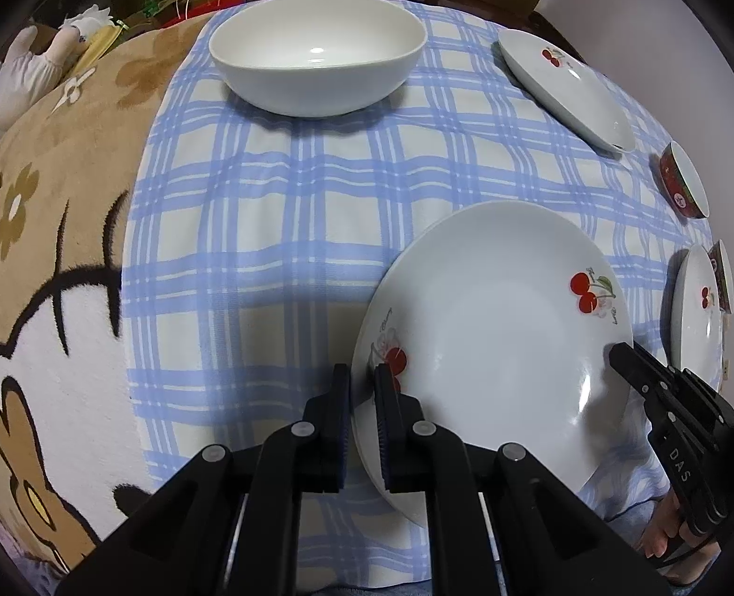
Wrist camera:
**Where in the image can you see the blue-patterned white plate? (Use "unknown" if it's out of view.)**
unknown

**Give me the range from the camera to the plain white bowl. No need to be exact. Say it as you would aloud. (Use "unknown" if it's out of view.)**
One hundred fifty-six millimetres.

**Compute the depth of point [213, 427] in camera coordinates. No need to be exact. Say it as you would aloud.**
One hundred nineteen millimetres.

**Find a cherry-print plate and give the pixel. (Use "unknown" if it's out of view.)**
[498, 331]

